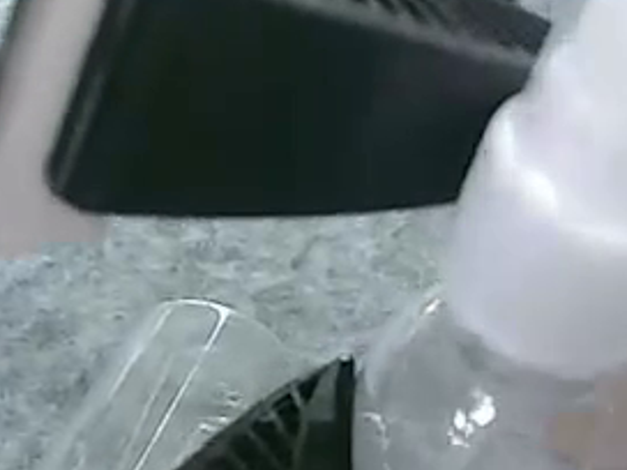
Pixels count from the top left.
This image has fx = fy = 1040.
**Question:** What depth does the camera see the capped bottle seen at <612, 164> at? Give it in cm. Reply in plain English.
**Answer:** The z-distance from the camera to the capped bottle seen at <612, 164> is 9 cm.

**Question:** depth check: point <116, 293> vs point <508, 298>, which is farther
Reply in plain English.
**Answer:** Of point <116, 293> and point <508, 298>, the more distant from the viewpoint is point <116, 293>.

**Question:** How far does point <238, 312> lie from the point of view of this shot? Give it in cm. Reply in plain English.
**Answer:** As far as I can tell, point <238, 312> is 29 cm from the camera.

